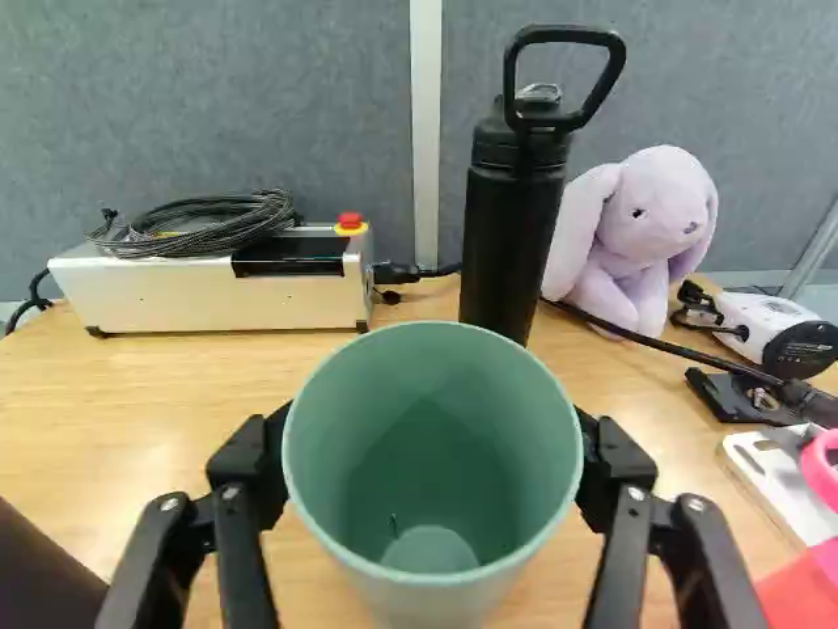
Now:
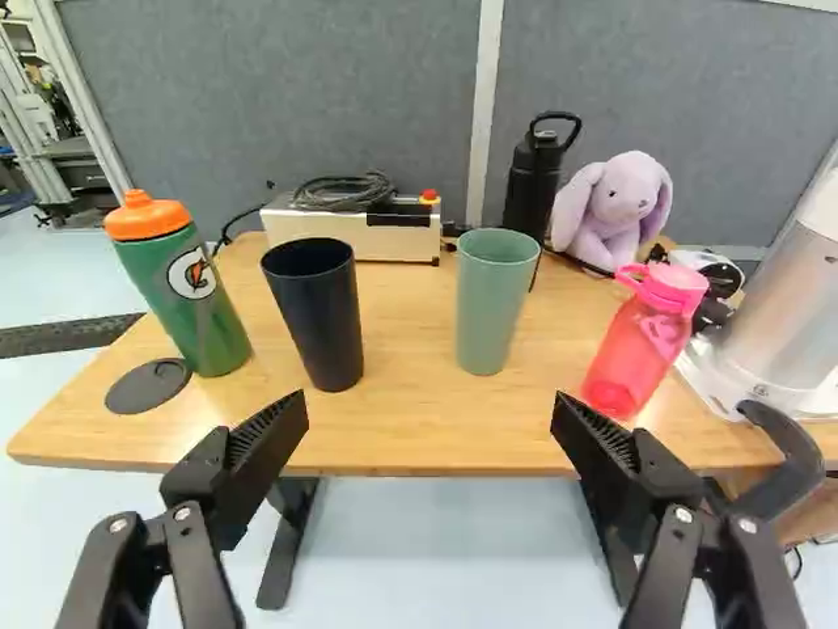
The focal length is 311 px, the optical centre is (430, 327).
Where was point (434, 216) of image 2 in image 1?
[350, 259]
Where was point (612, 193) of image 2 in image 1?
[637, 211]
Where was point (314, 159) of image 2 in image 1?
[179, 173]
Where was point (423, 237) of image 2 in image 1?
[334, 292]
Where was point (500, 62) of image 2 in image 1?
[446, 23]
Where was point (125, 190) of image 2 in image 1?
out of view
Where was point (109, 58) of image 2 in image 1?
out of view
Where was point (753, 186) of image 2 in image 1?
[781, 197]
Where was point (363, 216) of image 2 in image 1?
[225, 263]
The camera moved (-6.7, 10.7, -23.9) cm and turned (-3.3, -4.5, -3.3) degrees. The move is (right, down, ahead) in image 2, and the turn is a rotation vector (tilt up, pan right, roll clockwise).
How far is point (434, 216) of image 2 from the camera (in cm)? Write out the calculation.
Match in image 1: (350, 259)
Lens distortion: small
Corrected for the turn = (350, 259) rotated by (3.3, 4.5, 3.3) degrees = (379, 237)
Disparity in x = 379 - 434 = -55 px
Pixels from centre = 379 - 430 = -51 px
Depth = (focal length × move right - pixels from centre × move ahead) / disparity = (311 × (-6.7) - (-51) × (-23.9)) / (-55) = (-2083.7 - 1218.9) / (-55) = -3302.6 / (-55) = 60.0 cm
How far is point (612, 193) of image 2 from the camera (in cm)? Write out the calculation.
Match in image 1: (637, 211)
Lens distortion: small
Corrected for the turn = (637, 211) rotated by (3.3, 4.5, 3.3) degrees = (687, 196)
Disparity in x = 687 - 612 = 75 px
Pixels from centre = 687 - 430 = 257 px
Depth = (focal length × move right - pixels from centre × move ahead) / disparity = (311 × (-6.7) - 257 × (-23.9)) / 75 = (-2083.7 - (-6142.3)) / 75 = 4058.6 / 75 = 54.1 cm
